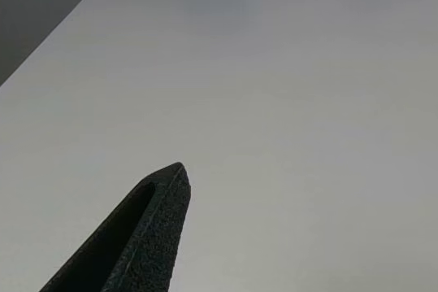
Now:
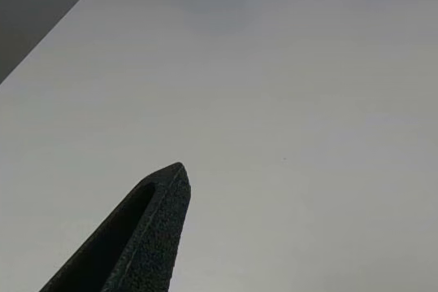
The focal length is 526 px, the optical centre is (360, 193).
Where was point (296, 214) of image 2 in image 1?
[295, 213]
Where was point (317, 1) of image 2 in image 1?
[316, 3]
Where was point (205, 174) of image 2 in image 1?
[205, 174]
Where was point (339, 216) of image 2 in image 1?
[338, 215]
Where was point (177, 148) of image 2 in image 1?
[177, 148]
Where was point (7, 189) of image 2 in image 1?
[8, 189]
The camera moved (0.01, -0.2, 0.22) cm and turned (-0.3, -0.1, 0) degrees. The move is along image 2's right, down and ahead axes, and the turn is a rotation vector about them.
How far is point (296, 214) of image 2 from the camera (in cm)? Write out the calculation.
Same point in image 1: (295, 213)
Lens distortion: small
Without the rotation = (295, 213) rotated by (0.3, 0.1, 0) degrees = (296, 210)
Disparity in y = 210 − 214 = -4 px, too small to triangulate
Estimated depth ≈ 28.6 cm
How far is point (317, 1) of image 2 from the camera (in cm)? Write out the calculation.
Same point in image 1: (316, 3)
Lens distortion: small
Without the rotation = (316, 3) rotated by (0.3, 0.1, 0) degrees = (317, 0)
Disparity in y = 0 − 1 = -1 px, too small to triangulate
Estimated depth ≈ 46.8 cm
